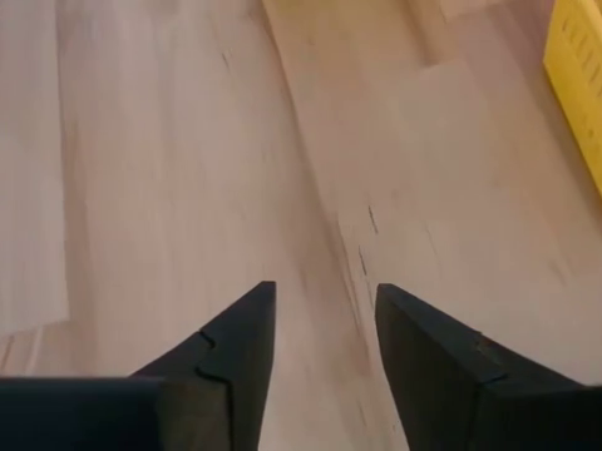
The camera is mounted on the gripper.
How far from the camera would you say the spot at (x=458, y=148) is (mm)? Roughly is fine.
197
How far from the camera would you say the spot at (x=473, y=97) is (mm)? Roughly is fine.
205
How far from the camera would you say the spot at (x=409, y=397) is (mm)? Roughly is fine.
82
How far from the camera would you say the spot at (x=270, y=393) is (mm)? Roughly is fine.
176
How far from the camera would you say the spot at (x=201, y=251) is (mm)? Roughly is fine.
202
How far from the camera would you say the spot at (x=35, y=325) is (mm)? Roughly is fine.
203
